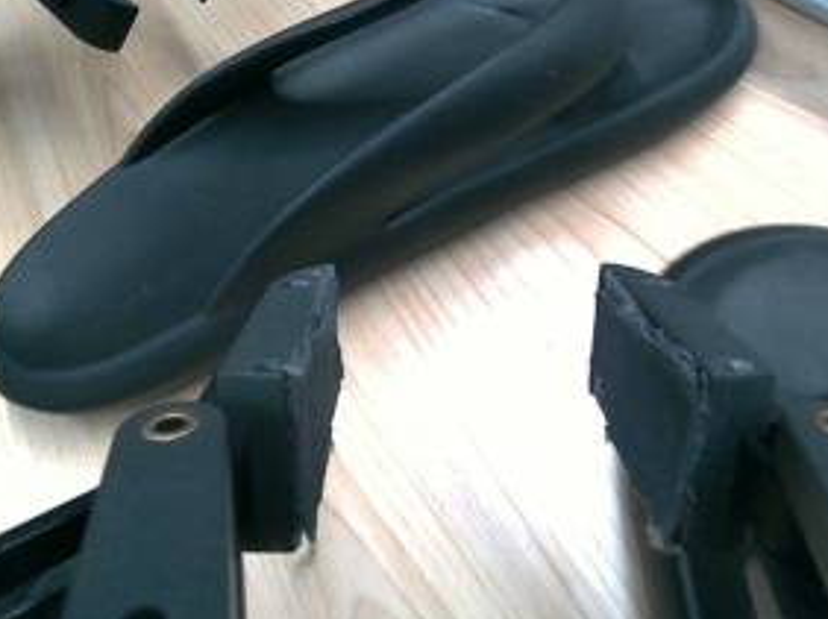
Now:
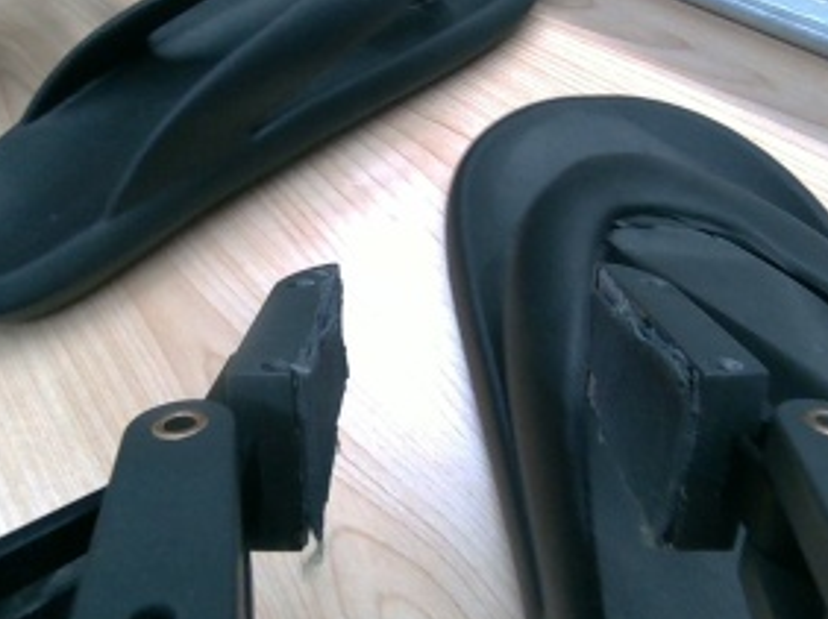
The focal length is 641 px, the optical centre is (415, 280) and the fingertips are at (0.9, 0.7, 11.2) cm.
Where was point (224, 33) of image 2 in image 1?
[362, 75]
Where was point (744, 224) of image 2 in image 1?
out of view
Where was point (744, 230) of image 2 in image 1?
out of view
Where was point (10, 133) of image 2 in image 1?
[108, 174]
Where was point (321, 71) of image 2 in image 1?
[482, 154]
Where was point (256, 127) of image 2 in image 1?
[396, 213]
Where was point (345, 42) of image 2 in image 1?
[522, 121]
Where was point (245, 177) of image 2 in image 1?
[374, 266]
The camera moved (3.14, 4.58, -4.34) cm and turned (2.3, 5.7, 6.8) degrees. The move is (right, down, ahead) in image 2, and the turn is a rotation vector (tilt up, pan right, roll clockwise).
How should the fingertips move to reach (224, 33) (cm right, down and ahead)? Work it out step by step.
In image 1: (362, 75)
Lens distortion: small
With the camera's turn undone = (362, 75) rotated by (-2.3, -5.7, -6.8) degrees = (276, 112)
Parallax in y = 112 - 33 = 79 px
Pixels from centre = 112 - 280 = -168 px
Depth = (focal length · move down - pixels from centre · move ahead) / parallax = (641 · 4.58 - (-168) · (-4.34)) / 79 = (2935.78 - 729.12) / 79 = 2206.66 / 79 = 27.9 cm
Right of the camera = (x - centre x) · depth / focal length = (224 - 415) · 27.9 / 641 = -8.3 cm
Down from the camera = (y - centre y) · depth / focal length = (33 - 280) · 27.9 / 641 = -10.8 cm
Offset = (right, down, depth) - fingertips = (-8.3, -10.8, 27.9) - (0.9, 0.7, 11.2) = (-9.2, -11.5, 16.7) cm
Between the fingers? no
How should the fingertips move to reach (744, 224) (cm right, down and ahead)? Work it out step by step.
In image 1: out of view, so can't triangulate
Depth by eye ≈ 16.2 cm
Right of the camera = (x - centre x) · depth / focal length = (744 - 415) · 16.2 / 641 = 8.3 cm
Down from the camera = (y - centre y) · depth / focal length = (224 - 280) · 16.2 / 641 = -1.4 cm
Offset = (right, down, depth) - fingertips = (8.3, -1.4, 16.2) - (0.9, 0.7, 11.2) = (7.4, -2.1, 5.0) cm
Between the fingers? no
